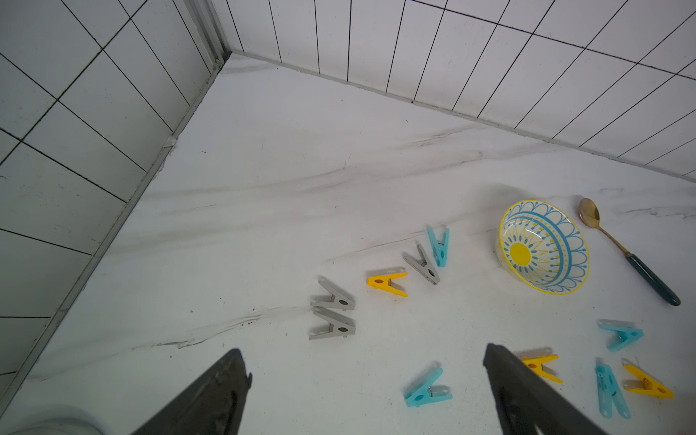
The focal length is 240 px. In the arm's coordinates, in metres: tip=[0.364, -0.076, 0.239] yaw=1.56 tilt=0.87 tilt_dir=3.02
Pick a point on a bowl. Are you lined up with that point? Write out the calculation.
Bowl: pixel (542, 252)
Going straight down, the gripper lands at: (334, 336)
Error right in the image ≈ 0.300 m
Error up in the image ≈ 0.103 m
Image right, in the arm's axes = (cos(yaw), sin(yaw)) = (cos(1.56), sin(1.56)) = (0.011, 1.000)
Image up, in the arm's axes = (-sin(yaw), cos(yaw)) = (-1.000, 0.011)
Move = error right × image right + error up × image up = 0.300 × (0.011, 1.000) + 0.103 × (-1.000, 0.011) = (-0.100, 0.301) m
Target = tip + move = (0.364, -0.076) + (-0.100, 0.301) = (0.264, 0.225) m
Distance to move = √((-0.100)² + 0.301²) = 0.317 m
Lined up (within 0.02 m)? 0.317 ≥ 0.02, so no
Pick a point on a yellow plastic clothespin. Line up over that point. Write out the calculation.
Yellow plastic clothespin: pixel (380, 281)
Going straight down, the gripper lands at: (334, 336)
Error right in the image ≈ 0.060 m
Error up in the image ≈ 0.063 m
Image right, in the arm's axes = (cos(yaw), sin(yaw)) = (cos(1.56), sin(1.56)) = (0.011, 1.000)
Image up, in the arm's axes = (-sin(yaw), cos(yaw)) = (-1.000, 0.011)
Move = error right × image right + error up × image up = 0.060 × (0.011, 1.000) + 0.063 × (-1.000, 0.011) = (-0.062, 0.061) m
Target = tip + move = (0.364, -0.076) + (-0.062, 0.061) = (0.302, -0.015) m
Distance to move = √((-0.062)² + 0.061²) = 0.087 m
Lined up before moving (within 0.02 m)? 0.087 ≥ 0.02, so no
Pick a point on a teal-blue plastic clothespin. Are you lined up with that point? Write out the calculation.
Teal-blue plastic clothespin: pixel (438, 247)
Going straight down, the gripper lands at: (334, 336)
Error right in the image ≈ 0.146 m
Error up in the image ≈ 0.110 m
Image right, in the arm's axes = (cos(yaw), sin(yaw)) = (cos(1.56), sin(1.56)) = (0.011, 1.000)
Image up, in the arm's axes = (-sin(yaw), cos(yaw)) = (-1.000, 0.011)
Move = error right × image right + error up × image up = 0.146 × (0.011, 1.000) + 0.110 × (-1.000, 0.011) = (-0.108, 0.147) m
Target = tip + move = (0.364, -0.076) + (-0.108, 0.147) = (0.256, 0.071) m
Distance to move = √((-0.108)² + 0.147²) = 0.182 m
Lined up (within 0.02 m)? 0.182 ≥ 0.02, so no
